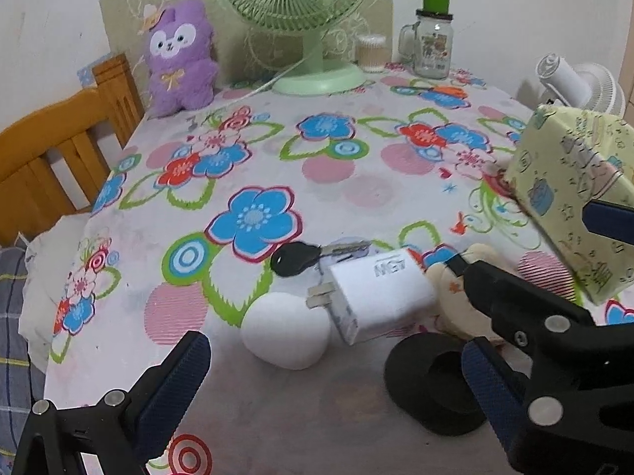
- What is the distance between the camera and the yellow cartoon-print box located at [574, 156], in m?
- About 0.174 metres from the camera.
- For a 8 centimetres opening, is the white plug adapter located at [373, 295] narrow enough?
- Yes
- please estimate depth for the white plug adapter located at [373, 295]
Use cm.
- 16.7 centimetres or so.
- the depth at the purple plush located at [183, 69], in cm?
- I'd estimate 40.5 centimetres.
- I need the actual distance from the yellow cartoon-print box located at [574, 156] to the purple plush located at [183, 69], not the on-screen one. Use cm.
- I'd say 54.8 centimetres.
